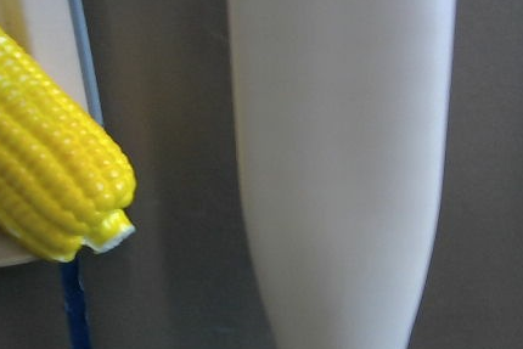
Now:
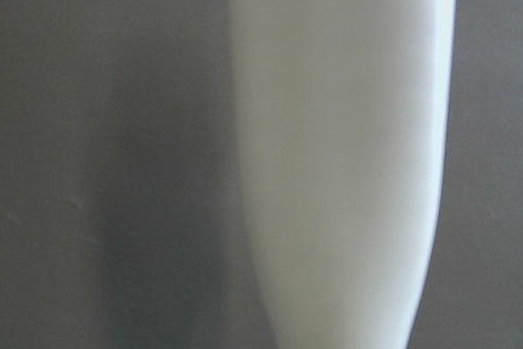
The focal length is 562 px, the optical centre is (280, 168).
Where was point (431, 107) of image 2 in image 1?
moved
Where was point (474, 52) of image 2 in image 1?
out of view
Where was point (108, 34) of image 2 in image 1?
out of view
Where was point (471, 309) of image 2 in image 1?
out of view
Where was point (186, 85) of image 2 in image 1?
out of view
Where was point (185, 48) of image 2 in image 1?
out of view
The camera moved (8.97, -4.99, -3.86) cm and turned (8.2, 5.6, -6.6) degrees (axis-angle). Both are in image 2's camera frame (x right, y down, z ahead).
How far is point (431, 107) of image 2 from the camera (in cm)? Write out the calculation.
Same point in image 1: it moved, so can't triangulate
Depth: about 11.5 cm
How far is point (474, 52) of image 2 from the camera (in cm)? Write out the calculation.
Same point in image 1: out of view, so can't triangulate
Depth: about 29.0 cm
